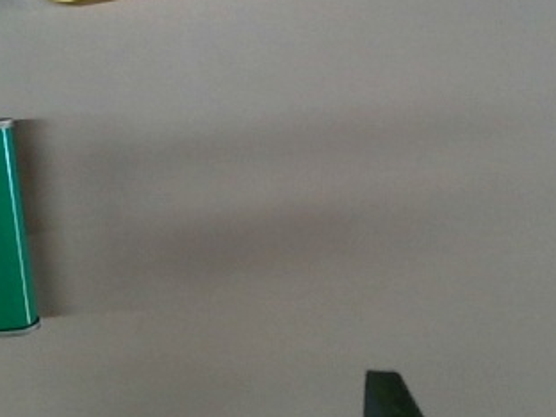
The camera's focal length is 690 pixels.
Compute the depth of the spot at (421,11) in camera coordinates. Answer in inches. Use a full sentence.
Measured from the camera, the spot at (421,11) is 20.8 in away.
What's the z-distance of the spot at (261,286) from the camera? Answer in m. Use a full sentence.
The range from the camera to the spot at (261,286) is 0.583 m.
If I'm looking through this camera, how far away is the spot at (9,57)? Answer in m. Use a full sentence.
The spot at (9,57) is at a depth of 0.510 m.
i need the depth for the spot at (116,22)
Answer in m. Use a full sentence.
The camera sees the spot at (116,22) at a depth of 0.509 m.
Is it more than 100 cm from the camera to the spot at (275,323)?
nope
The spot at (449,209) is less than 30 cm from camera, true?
nope
